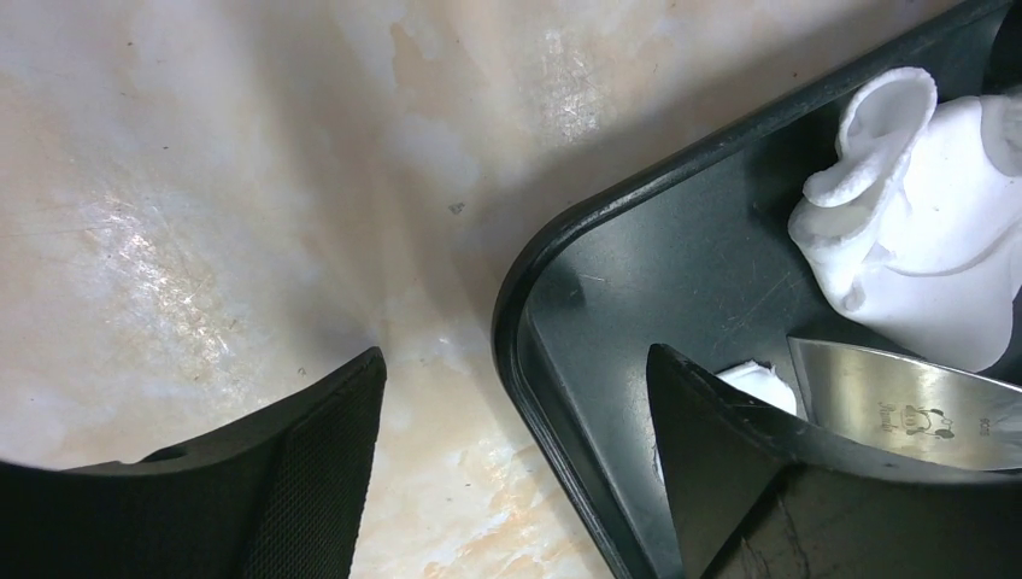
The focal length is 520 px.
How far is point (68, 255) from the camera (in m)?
0.118
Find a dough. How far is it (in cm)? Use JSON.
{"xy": [928, 229], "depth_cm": 18.3}
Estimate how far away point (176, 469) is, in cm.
6.0
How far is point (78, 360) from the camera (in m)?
0.128
